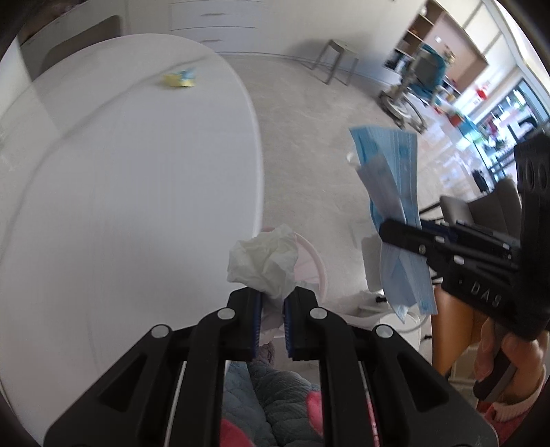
[INFO] the mask at (x=395, y=192) depth (from camera): 13.2 centimetres
[INFO] the crumpled white tissue at (x=262, y=261) or the pale pink bin at (x=311, y=266) farther away: the pale pink bin
[INFO] depth of the spot at pixel (x=375, y=112): 173.3 centimetres
[INFO] depth to the spot at pixel (x=156, y=222): 22.4 centimetres
[INFO] depth at the spot at pixel (x=125, y=160): 23.8 centimetres
[INFO] foreground pick, the spot at pixel (x=222, y=301) vs the spot at pixel (x=240, y=130): the spot at pixel (x=222, y=301)
[INFO] extra depth of the spot at pixel (x=229, y=88) over the spot at pixel (x=148, y=279): 12.4 centimetres
[INFO] measured distance the crumpled white tissue at (x=262, y=261) to the mask at (x=395, y=192): 10.6 centimetres
